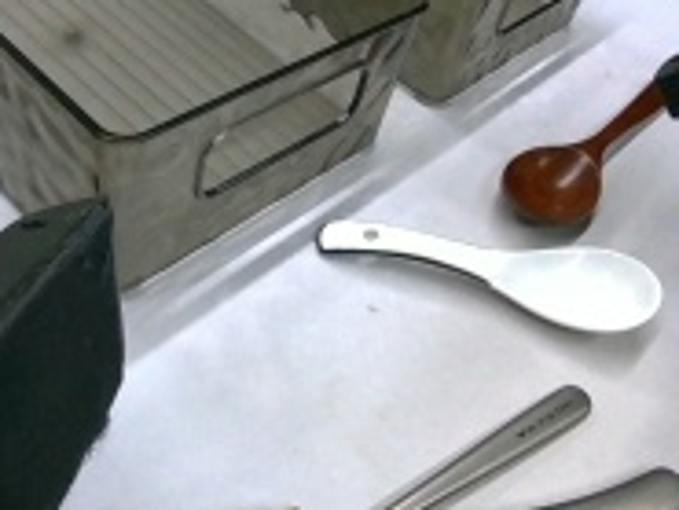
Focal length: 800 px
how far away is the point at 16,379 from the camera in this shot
Approx. 7.4 centimetres
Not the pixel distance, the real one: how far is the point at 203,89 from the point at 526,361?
Approx. 18.2 centimetres
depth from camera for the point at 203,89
Approx. 35.6 centimetres
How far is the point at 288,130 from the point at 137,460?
Approx. 15.0 centimetres
